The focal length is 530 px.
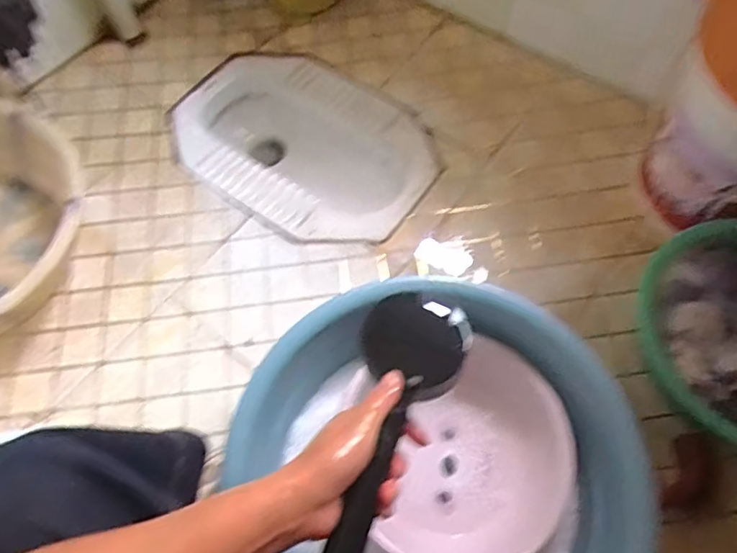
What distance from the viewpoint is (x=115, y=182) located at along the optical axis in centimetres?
106.1

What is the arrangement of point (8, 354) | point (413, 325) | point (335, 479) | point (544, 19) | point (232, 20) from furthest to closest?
point (232, 20) > point (544, 19) > point (8, 354) > point (413, 325) > point (335, 479)

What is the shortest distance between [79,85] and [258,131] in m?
0.403

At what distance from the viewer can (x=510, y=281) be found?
938mm

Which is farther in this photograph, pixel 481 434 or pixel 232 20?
pixel 232 20

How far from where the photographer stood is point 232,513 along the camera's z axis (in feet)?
1.058

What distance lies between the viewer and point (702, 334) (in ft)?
2.452

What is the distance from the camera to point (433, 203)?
40.66 inches

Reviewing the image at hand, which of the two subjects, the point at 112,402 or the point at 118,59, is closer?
the point at 112,402

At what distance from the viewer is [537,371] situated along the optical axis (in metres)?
0.681

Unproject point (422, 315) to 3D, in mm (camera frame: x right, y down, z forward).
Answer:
(69, 50, 671)

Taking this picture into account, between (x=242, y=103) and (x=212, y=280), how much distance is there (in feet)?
1.506

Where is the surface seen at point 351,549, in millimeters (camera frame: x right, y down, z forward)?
(-12, 190, 366)

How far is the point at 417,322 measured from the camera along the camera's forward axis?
0.673m

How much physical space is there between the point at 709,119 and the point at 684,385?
0.416 m

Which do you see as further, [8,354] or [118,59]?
[118,59]

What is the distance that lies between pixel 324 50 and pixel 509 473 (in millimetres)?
997

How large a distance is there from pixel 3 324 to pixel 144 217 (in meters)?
0.303

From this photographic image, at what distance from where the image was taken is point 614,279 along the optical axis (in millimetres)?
919

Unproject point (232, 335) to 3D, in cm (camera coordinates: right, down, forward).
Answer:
(-23.4, 10.2, 90.0)

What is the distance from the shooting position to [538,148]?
42.80 inches

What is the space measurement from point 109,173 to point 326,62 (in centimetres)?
53.4

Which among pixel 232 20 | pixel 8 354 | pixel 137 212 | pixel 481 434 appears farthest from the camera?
pixel 232 20
